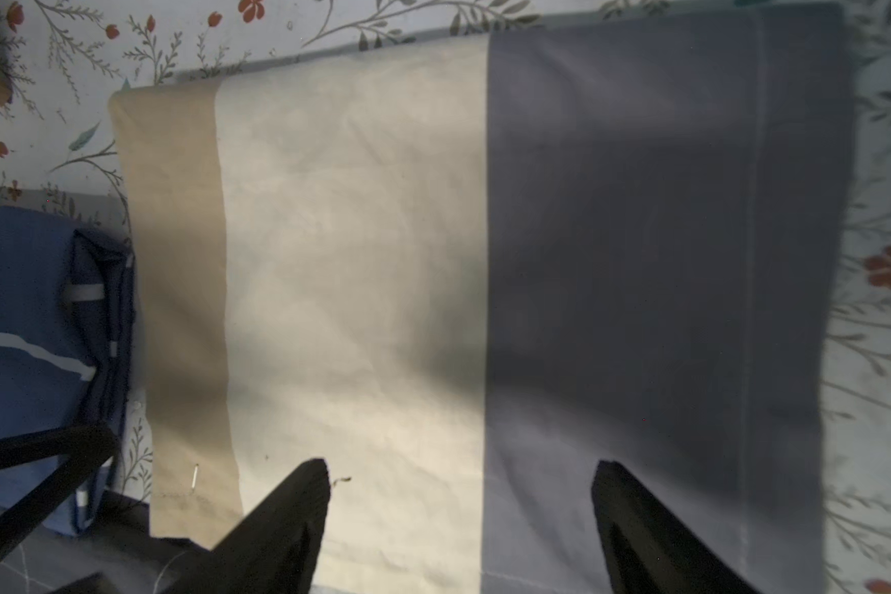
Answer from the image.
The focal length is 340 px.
> Compared with the jaws, is the grey cloth at (670, 131) on the left or the right?
right
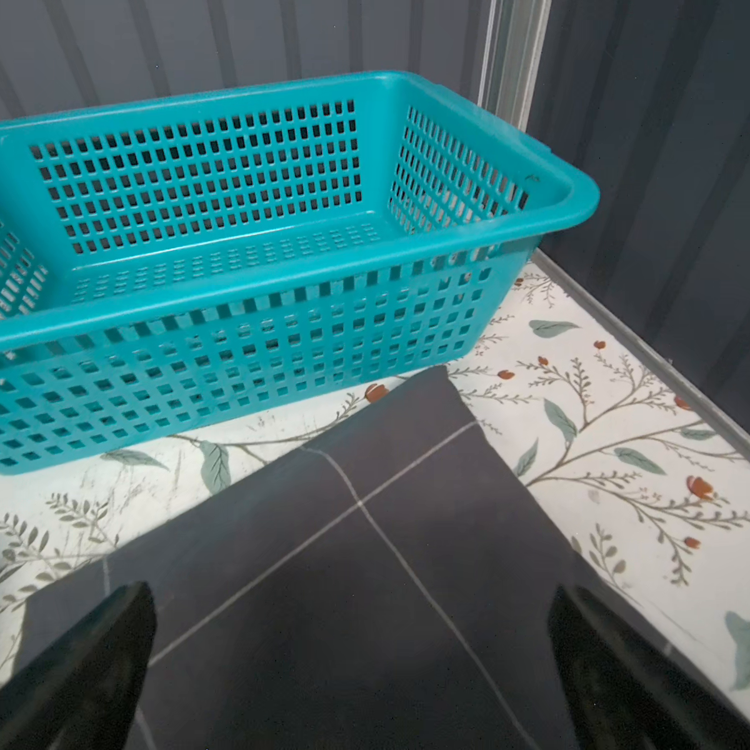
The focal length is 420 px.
> Compared with the jaws, is the teal basket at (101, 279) on the left or the right?
left
